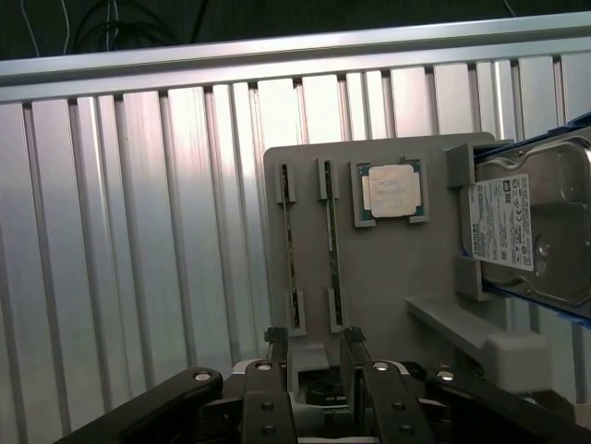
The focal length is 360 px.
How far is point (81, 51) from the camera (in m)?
1.158
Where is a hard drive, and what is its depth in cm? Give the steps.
Position in the image: (530, 231)
Edge pixels: (525, 144), (525, 297)
Apparent size = 297 - 144 = 153 px
Actual size ≈ 10.1 cm
Depth = focal length · actual size / apparent size = 360 · 10.1 / 153 = 23.8 cm
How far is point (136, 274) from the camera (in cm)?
32.4
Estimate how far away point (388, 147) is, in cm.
31.9
